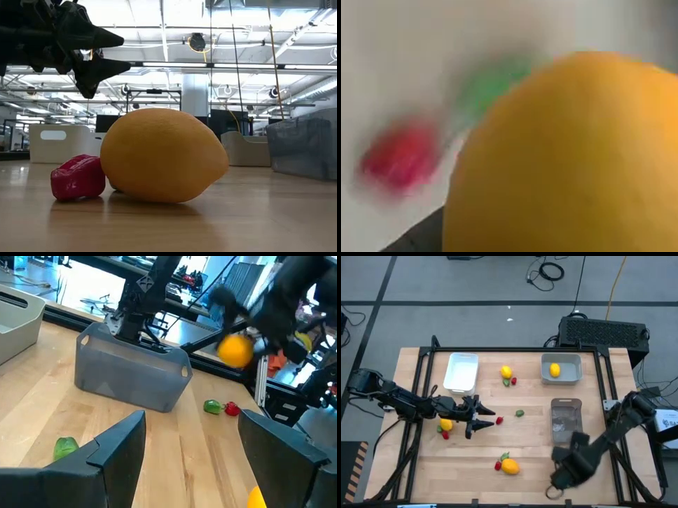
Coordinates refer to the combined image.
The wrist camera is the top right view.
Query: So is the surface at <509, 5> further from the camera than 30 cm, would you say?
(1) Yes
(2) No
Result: (2) No
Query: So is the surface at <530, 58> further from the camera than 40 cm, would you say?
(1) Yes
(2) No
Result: (2) No
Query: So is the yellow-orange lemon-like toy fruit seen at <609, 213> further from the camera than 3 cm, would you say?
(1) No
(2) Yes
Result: (2) Yes
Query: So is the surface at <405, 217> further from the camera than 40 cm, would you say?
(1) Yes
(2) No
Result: (2) No
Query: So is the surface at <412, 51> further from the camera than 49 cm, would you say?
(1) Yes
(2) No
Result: (2) No
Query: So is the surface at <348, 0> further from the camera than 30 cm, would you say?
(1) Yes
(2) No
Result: (2) No
